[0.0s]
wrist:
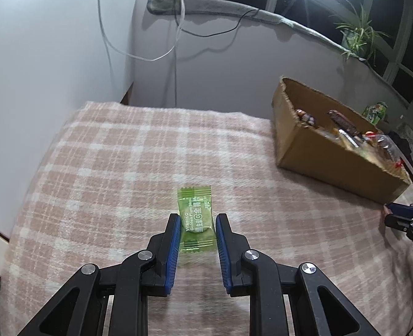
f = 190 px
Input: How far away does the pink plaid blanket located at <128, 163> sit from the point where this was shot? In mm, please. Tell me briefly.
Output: 182mm or so.
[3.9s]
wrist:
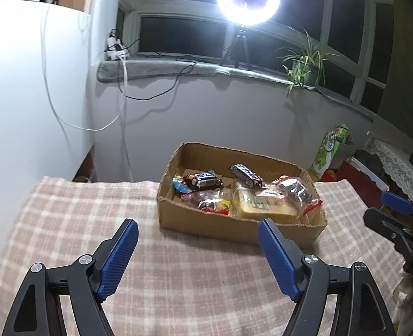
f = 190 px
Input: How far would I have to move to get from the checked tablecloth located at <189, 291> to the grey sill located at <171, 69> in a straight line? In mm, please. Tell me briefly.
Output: Looks like 637mm.
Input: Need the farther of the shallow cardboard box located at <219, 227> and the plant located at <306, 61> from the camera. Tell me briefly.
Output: The farther one is the plant.
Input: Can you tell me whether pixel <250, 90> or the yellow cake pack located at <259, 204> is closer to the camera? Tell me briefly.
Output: I'd say the yellow cake pack located at <259, 204>.
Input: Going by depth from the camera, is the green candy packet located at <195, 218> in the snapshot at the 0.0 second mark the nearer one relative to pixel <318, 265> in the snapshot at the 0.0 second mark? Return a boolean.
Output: True
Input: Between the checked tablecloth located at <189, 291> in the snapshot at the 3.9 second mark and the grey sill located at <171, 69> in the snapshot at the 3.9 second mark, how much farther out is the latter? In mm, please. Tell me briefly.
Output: About 387mm further away.
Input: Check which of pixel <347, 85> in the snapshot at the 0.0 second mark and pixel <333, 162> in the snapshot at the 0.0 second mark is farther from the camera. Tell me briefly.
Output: Pixel <347, 85> in the snapshot at the 0.0 second mark is the farther one.
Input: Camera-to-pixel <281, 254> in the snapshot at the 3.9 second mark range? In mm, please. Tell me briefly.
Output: About 80mm.
